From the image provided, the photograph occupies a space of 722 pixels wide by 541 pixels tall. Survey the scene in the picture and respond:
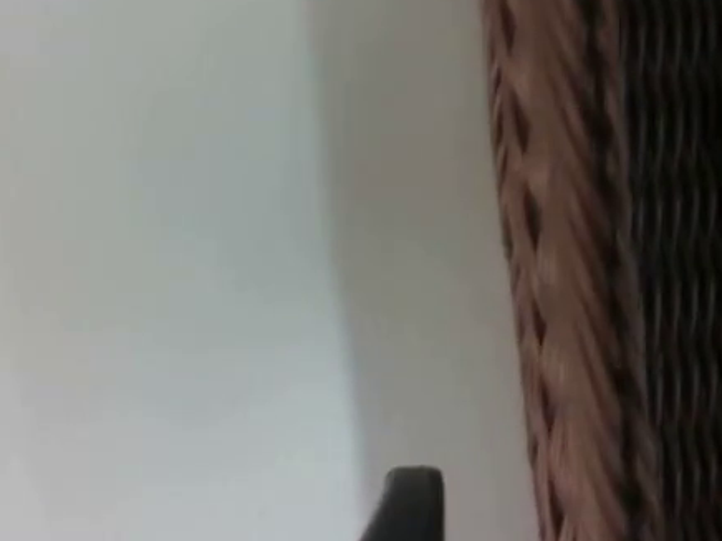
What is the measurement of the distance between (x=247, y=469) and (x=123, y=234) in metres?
0.06

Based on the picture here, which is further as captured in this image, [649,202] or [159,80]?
[649,202]

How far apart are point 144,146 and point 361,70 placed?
0.184 ft

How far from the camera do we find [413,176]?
0.25 metres

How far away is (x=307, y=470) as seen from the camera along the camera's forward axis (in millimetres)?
241

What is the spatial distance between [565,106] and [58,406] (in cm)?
12.3

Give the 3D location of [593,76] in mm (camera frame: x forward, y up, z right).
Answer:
(185, 36, 43)

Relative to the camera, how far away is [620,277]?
0.19 metres

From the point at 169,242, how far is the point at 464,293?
7.5 centimetres

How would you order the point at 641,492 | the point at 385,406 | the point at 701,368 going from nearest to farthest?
the point at 641,492
the point at 385,406
the point at 701,368

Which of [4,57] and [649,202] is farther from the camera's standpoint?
[649,202]

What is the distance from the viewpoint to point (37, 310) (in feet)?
0.72

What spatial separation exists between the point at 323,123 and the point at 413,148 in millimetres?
24

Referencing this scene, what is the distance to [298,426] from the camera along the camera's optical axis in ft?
0.79

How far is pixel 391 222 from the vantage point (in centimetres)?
25.1

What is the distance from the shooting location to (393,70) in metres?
0.25

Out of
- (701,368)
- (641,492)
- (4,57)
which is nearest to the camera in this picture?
(641,492)

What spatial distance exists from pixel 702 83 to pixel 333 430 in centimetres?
13.7

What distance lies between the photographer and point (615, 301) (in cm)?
18.7

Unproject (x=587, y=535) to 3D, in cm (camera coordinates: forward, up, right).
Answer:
(19.6, -5.1, 4.4)

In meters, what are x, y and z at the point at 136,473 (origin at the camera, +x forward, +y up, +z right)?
(0.227, -0.045, -0.049)

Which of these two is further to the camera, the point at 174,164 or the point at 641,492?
the point at 174,164

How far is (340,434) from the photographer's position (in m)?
0.24
